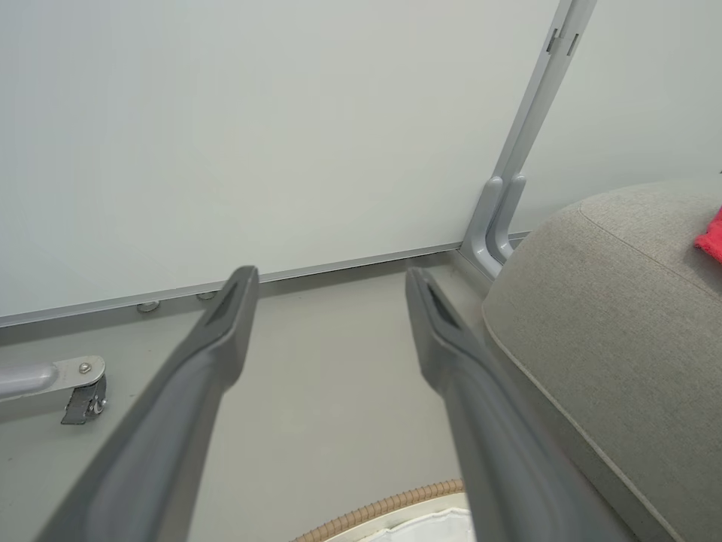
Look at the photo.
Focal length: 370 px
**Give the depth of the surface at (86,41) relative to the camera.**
325 mm

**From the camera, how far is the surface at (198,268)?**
562 mm

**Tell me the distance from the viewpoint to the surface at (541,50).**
608 mm

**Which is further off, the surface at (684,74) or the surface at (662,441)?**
the surface at (684,74)

